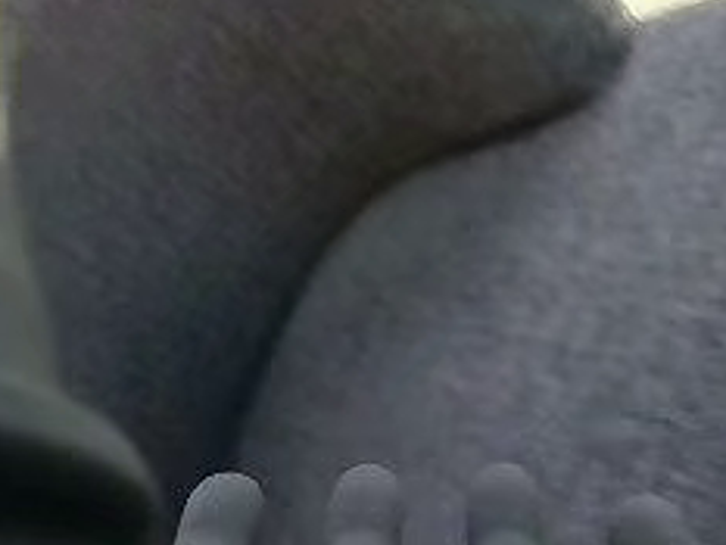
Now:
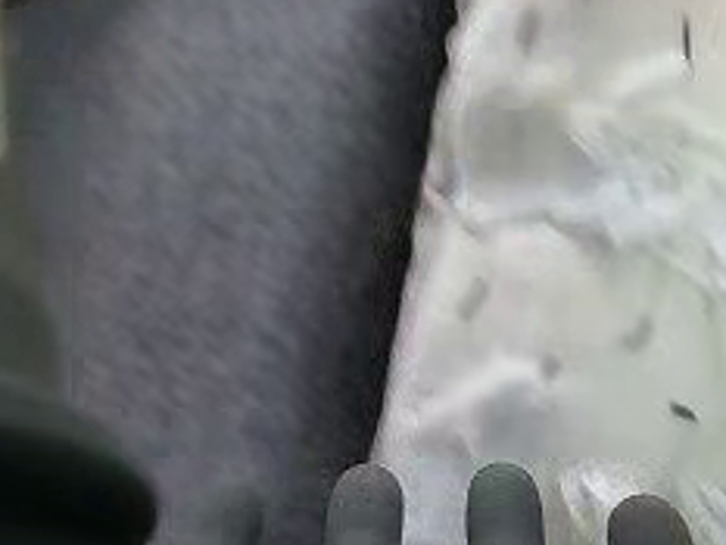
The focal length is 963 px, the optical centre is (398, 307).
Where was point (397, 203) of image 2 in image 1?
out of view
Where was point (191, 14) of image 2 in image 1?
[596, 220]
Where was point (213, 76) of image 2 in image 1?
[618, 286]
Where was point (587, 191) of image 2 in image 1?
out of view
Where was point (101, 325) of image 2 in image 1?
[454, 539]
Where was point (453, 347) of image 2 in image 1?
out of view
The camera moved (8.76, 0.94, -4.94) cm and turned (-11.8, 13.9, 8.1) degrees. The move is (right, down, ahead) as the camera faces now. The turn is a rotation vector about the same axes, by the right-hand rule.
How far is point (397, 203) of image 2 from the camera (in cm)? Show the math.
In image 1: out of view, so can't triangulate
Depth ≈ 50.3 cm
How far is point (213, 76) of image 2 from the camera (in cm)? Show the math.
In image 1: (618, 286)
Lens distortion: small
Without the rotation = (618, 286) rotated by (11.8, -13.9, -8.1) degrees = (364, 72)
Shift in x = 364 - 213 = 151 px
Pixels from centre = 364 - 398 = -34 px
Depth = (focal length · move right - pixels from centre · move ahead) / shift = (963 · 8.76 - (-34) · (-4.94)) / 151 = (8435.88 - 167.96) / 151 = 8267.92 / 151 = 54.8 cm
